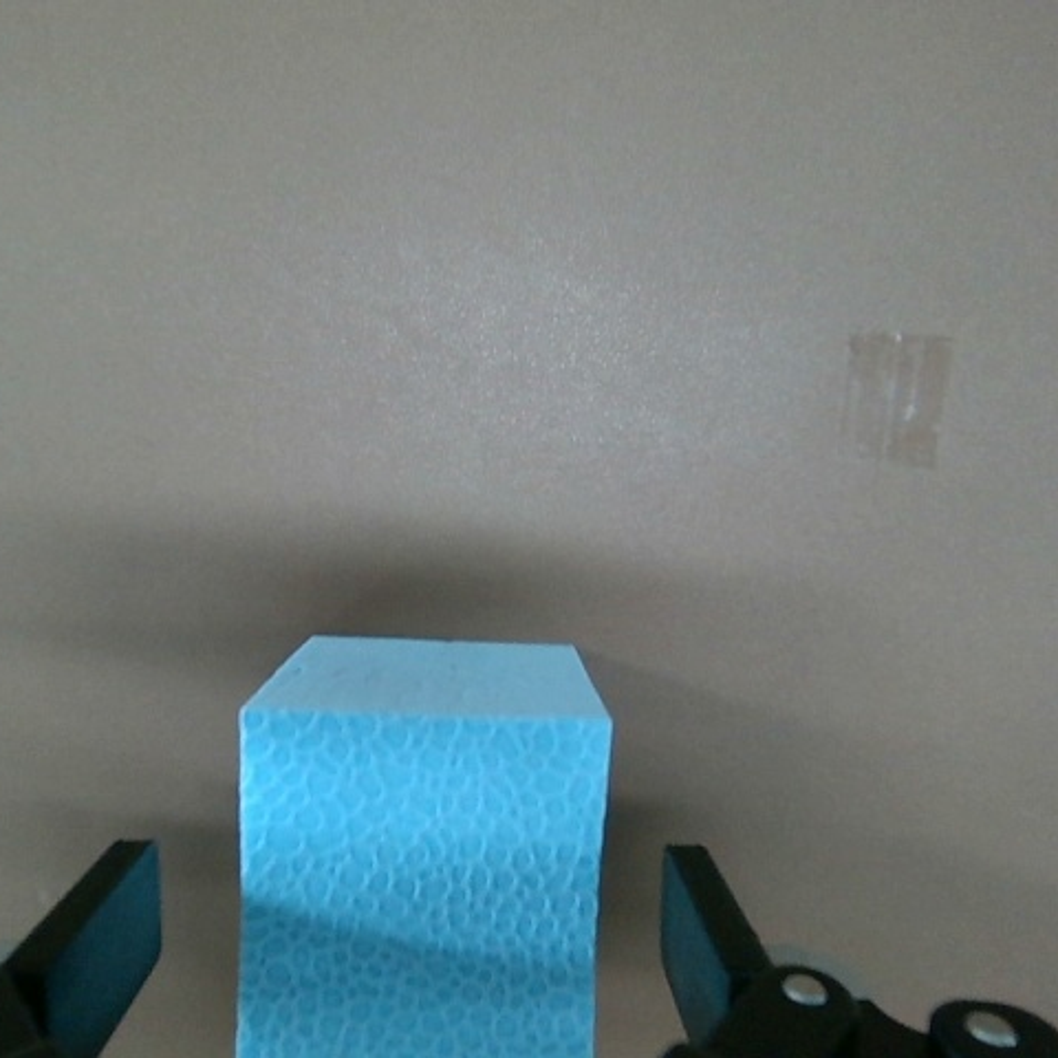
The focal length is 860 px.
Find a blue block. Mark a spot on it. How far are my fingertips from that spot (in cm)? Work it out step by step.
Where the fingertips would meet: pixel (413, 861), depth ≈ 16.4 cm
Blue block: pixel (424, 781), depth ≈ 13.5 cm
Forward = object depth − fingertip depth = 13.5 − 16.4 = -2.9 cm
Right of the fingertips ≈ 0.3 cm
Down from the fingertips ≈ -2.4 cm
Total distance = √(forward² + right² + down²) = √((-2.9)² + 0.3² + (-2.4)²) = 3.8 cm
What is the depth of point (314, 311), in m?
0.183
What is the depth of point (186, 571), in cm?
18.9
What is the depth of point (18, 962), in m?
0.114
